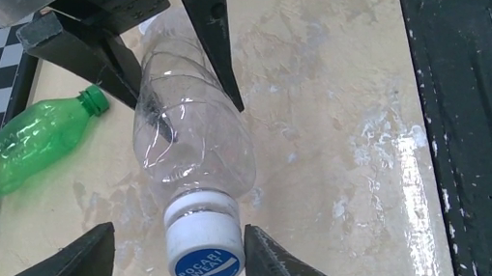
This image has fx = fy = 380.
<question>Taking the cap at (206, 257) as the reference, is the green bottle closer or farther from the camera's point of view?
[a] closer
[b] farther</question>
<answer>[b] farther</answer>
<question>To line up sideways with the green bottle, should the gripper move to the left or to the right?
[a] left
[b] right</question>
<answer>[a] left</answer>
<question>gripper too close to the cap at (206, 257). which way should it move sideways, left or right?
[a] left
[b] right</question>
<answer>[a] left</answer>
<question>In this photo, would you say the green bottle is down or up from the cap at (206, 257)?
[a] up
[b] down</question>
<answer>[a] up</answer>
